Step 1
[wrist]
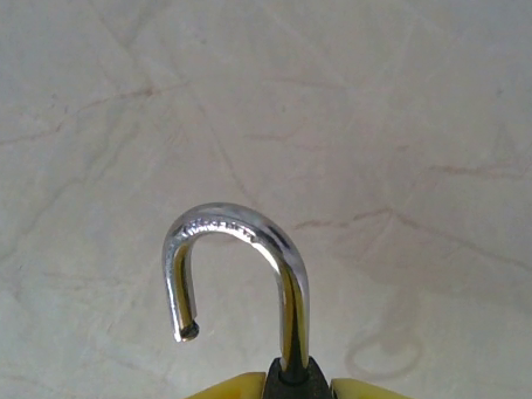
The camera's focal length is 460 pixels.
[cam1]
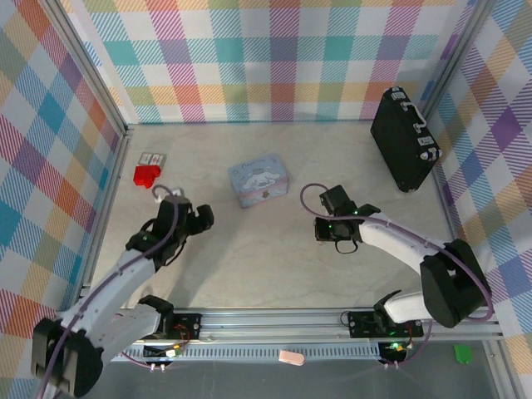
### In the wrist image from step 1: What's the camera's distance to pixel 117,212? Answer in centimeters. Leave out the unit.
15.6

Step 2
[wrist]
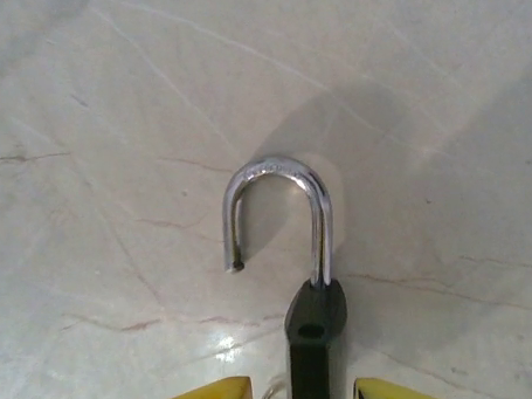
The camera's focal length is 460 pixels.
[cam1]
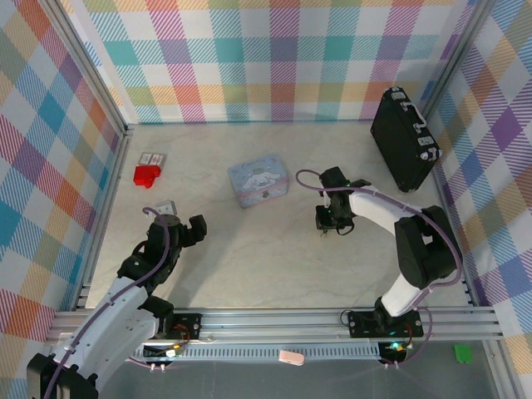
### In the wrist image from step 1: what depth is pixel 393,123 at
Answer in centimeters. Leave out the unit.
12.8

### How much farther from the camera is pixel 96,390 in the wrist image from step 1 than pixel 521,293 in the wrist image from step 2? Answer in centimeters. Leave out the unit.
5.9

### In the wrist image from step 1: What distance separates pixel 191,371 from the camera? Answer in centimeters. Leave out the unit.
15.1

